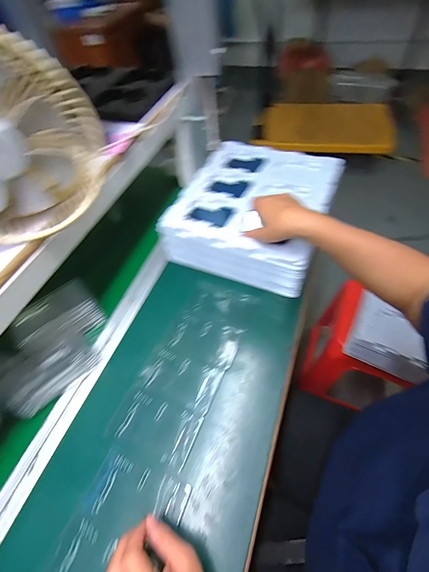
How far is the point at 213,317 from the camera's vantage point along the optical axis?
0.527m

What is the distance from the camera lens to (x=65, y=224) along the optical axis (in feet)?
1.189

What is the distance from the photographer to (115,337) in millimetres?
525

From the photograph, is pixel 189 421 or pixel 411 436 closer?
pixel 411 436

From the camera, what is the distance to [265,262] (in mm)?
492

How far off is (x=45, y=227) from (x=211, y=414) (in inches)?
13.67

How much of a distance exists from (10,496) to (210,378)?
1.036 feet

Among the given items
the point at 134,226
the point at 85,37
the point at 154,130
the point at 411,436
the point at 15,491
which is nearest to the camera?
the point at 411,436

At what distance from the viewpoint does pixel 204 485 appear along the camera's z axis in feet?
1.253

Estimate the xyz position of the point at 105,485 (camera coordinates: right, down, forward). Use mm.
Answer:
(-146, 268, 382)

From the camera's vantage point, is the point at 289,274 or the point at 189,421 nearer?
the point at 189,421

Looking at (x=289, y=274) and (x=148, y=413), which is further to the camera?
(x=289, y=274)

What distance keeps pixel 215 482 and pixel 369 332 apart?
470 millimetres

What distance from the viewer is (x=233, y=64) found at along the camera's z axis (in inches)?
82.91

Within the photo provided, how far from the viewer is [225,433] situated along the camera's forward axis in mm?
415

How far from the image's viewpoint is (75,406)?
455mm

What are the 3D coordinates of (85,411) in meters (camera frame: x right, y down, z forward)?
(-0.202, 0.197, 0.445)

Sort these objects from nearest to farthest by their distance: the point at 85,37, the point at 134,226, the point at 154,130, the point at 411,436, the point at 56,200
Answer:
1. the point at 411,436
2. the point at 56,200
3. the point at 154,130
4. the point at 134,226
5. the point at 85,37

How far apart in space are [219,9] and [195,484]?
89.69 inches

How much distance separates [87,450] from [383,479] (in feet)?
1.234

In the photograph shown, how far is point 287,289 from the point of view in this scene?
52.9cm

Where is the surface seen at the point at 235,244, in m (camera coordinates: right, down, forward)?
(0.038, -0.073, 0.505)

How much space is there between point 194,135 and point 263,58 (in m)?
1.647
